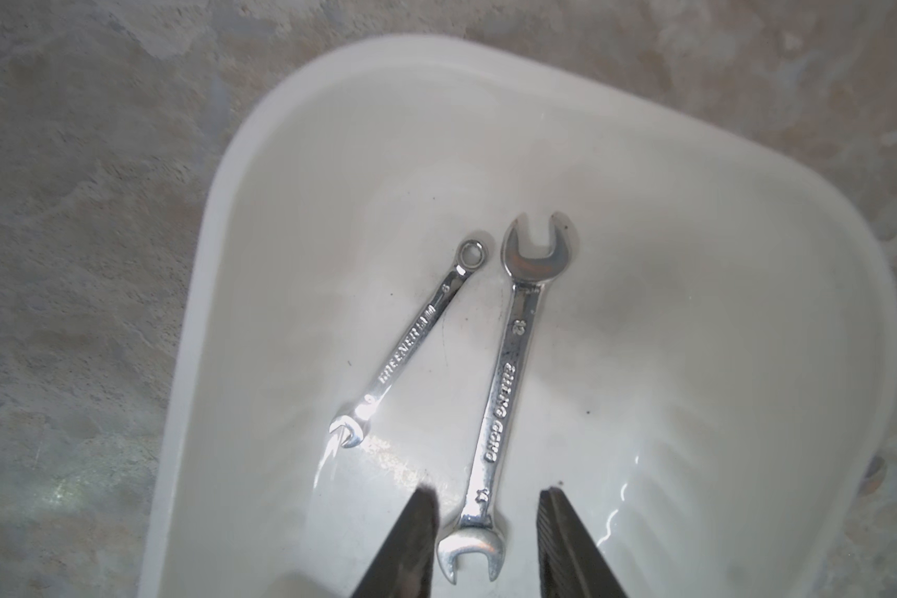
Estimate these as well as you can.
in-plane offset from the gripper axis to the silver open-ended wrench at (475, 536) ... left: 0.01 m, then down: 0.07 m
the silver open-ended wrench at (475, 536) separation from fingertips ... 0.08 m
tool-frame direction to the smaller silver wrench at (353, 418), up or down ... down
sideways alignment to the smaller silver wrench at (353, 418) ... left: 0.06 m
